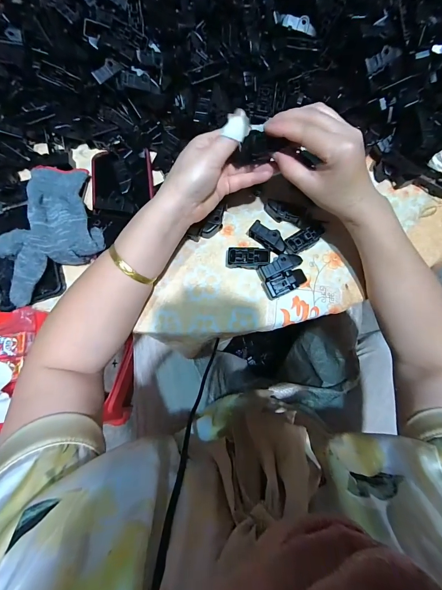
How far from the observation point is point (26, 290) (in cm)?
32.7

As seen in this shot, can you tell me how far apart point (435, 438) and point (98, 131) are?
0.509 m

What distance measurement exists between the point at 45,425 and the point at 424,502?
0.986 ft

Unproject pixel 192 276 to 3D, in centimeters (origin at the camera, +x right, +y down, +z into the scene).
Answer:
(-3.3, -2.6, 34.0)

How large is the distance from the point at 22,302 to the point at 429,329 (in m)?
0.447

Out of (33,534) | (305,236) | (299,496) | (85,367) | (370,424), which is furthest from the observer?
(370,424)

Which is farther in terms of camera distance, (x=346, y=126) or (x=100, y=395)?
(x=100, y=395)

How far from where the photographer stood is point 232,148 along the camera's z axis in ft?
0.814

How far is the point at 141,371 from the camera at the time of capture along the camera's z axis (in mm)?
581

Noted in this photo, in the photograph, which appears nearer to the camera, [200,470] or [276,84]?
[200,470]

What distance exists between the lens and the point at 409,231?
0.341m

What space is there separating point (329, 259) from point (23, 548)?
0.344 meters

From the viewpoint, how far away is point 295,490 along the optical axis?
25.7 cm

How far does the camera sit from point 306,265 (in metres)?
0.338

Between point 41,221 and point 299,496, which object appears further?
point 41,221

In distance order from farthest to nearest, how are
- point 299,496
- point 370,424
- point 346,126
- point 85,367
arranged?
1. point 370,424
2. point 85,367
3. point 299,496
4. point 346,126

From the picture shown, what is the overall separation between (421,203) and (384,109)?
0.129 meters

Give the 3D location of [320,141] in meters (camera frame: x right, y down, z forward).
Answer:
(0.085, -0.132, 0.226)

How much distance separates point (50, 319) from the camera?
0.284m

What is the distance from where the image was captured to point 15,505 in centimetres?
20.1

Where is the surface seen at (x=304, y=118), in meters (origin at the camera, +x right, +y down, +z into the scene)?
(0.074, -0.158, 0.232)

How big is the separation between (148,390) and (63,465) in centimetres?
33.8

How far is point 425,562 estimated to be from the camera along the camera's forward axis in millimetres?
204
